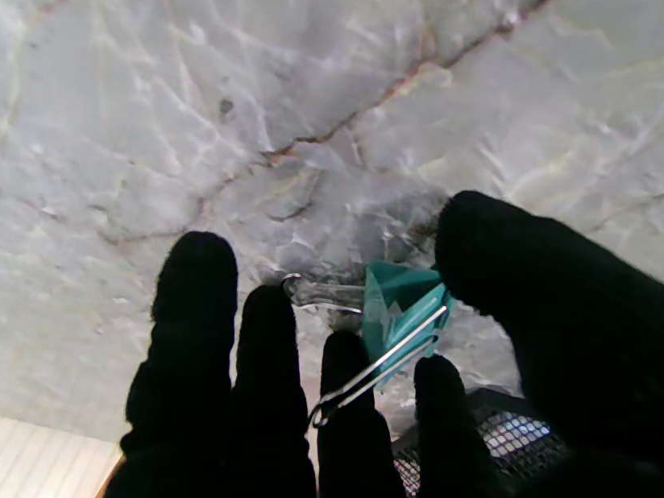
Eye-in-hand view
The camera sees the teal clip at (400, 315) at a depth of 5.0 inches.
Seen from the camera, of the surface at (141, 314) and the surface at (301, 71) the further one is the surface at (141, 314).
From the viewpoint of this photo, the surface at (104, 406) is 12.5 inches away.
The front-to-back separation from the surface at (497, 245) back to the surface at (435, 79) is 0.8 inches.
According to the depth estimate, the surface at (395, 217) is 4.8 inches from the camera.
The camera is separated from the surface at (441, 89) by 3.5 inches.
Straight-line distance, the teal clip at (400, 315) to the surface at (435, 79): 2.6 inches.
